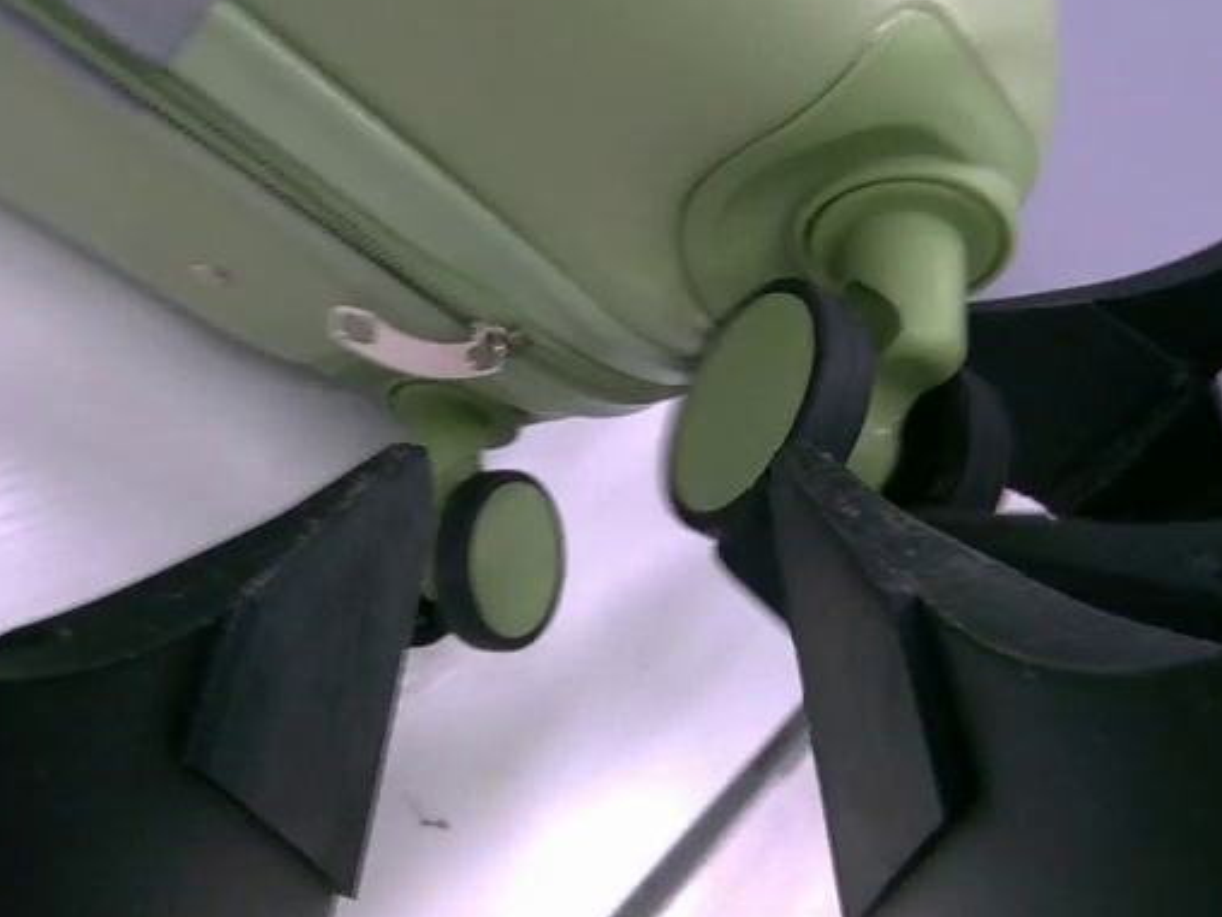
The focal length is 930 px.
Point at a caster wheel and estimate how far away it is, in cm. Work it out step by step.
Location: (499, 557)
Edges: (499, 472), (499, 648)
Size in the image = 648 - 472 = 176 px
Physical size: about 4.8 cm
Depth = focal length * physical size / size in the image = 930 * 4.8 / 176 = 25.4 cm
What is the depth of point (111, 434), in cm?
25.7
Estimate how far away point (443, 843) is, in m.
0.30
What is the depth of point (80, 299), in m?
0.26
